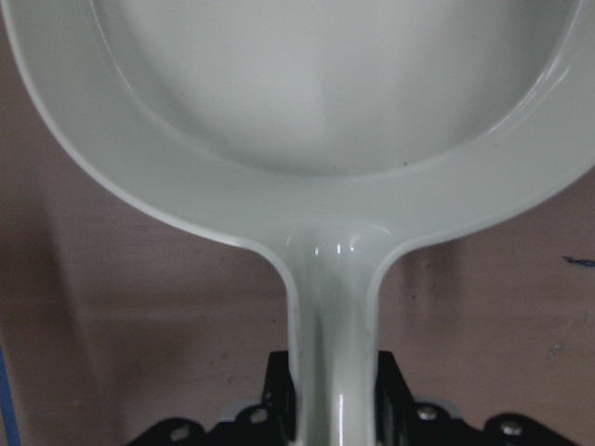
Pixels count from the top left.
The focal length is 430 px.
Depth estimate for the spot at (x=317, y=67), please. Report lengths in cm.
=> Estimated at 19.9 centimetres.
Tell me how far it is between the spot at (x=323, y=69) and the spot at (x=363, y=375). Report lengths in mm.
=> It comes to 134 millimetres.
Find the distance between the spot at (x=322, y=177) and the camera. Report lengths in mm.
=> The depth is 210 millimetres.
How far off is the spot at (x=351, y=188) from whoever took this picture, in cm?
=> Somewhere near 20.1 centimetres.
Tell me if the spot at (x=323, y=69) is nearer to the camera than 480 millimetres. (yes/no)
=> Yes.
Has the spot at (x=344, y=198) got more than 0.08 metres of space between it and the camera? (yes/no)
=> Yes.
